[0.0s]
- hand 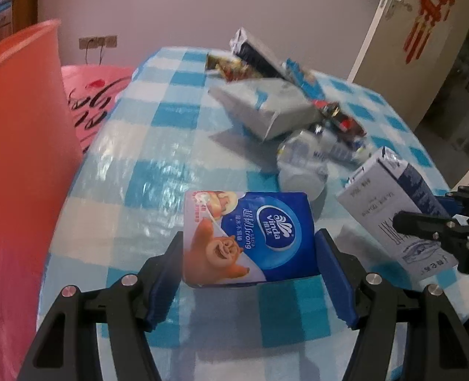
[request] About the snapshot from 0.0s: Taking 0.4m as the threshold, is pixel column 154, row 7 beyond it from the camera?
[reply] yes
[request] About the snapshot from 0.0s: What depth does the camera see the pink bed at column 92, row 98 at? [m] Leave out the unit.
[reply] 0.427
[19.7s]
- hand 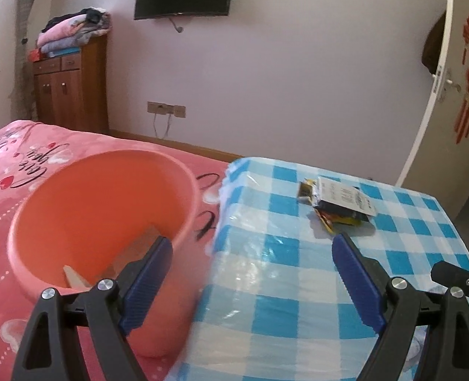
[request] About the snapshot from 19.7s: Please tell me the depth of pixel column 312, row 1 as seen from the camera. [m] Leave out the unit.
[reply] 0.934
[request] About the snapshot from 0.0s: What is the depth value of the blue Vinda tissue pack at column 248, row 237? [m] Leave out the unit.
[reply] 0.104
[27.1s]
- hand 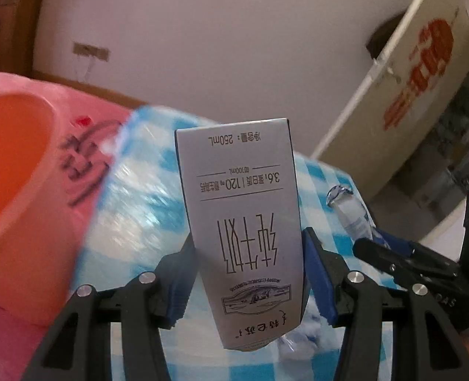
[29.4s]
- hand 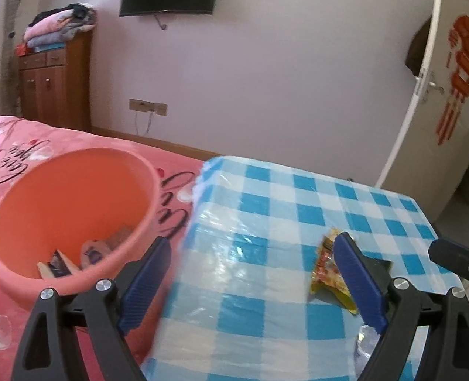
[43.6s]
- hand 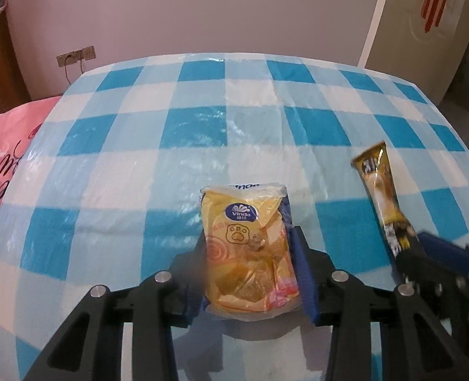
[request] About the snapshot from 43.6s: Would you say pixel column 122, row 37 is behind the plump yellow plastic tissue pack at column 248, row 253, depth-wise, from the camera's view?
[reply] yes
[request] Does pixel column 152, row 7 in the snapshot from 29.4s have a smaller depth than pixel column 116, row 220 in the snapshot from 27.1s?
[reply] no
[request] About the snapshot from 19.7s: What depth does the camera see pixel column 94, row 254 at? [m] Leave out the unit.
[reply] 0.275
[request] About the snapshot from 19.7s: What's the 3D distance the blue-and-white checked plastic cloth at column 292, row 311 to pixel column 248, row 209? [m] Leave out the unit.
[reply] 0.199
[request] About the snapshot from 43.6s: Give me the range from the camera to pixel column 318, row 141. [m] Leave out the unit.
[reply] 0.187
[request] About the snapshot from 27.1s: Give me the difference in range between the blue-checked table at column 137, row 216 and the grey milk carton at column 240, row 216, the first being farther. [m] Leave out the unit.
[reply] 0.178
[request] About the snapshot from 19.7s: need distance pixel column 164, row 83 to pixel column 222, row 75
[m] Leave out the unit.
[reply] 0.458
